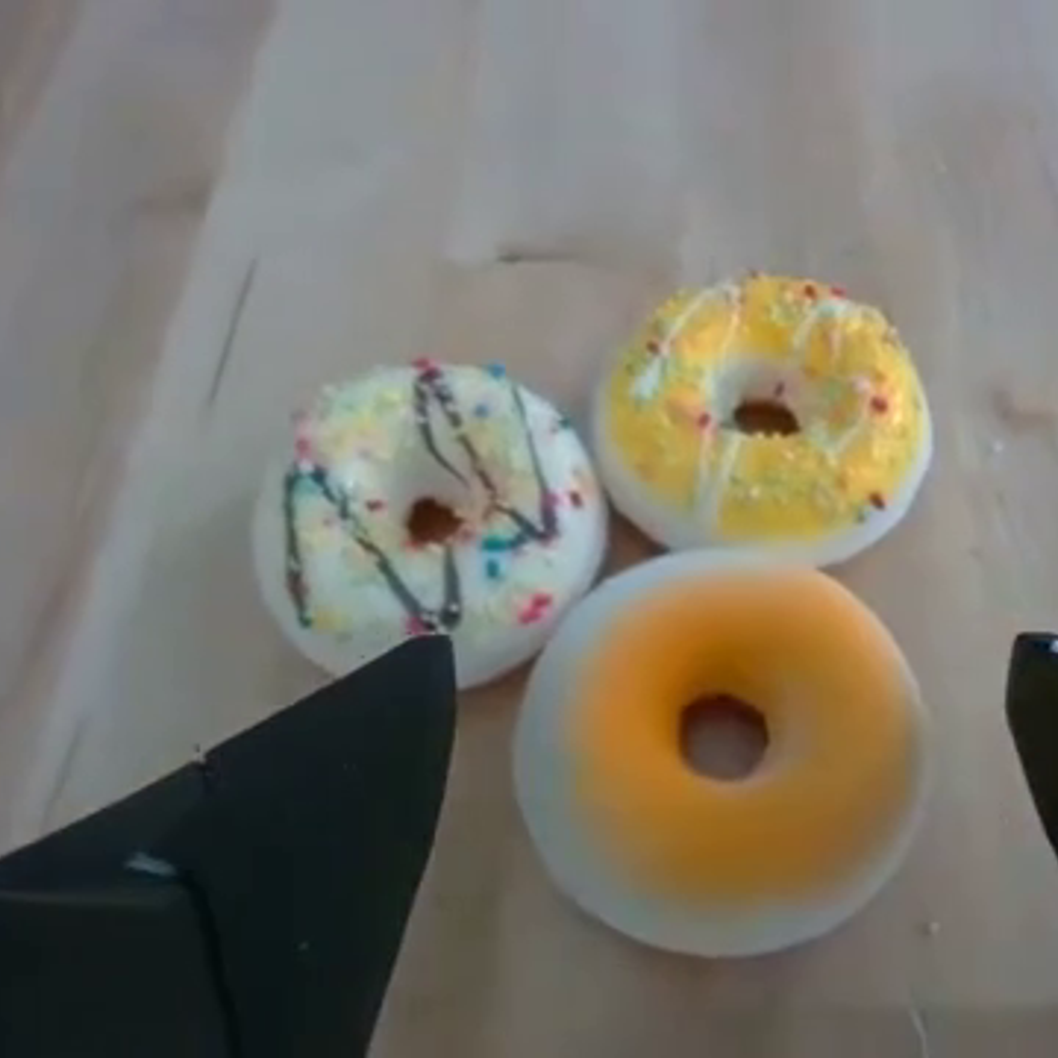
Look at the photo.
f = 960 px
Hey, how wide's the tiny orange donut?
4.8 cm.

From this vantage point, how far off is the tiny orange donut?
10.3 cm.

